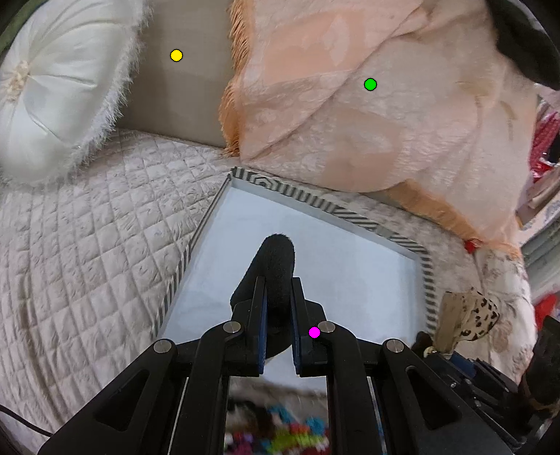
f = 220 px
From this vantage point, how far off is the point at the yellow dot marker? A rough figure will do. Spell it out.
Twenty-five centimetres
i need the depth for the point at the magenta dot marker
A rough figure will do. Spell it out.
Seven centimetres
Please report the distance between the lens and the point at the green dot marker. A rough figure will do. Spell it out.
Twenty-five centimetres
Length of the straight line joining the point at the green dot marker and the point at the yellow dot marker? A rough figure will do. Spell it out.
Thirty centimetres
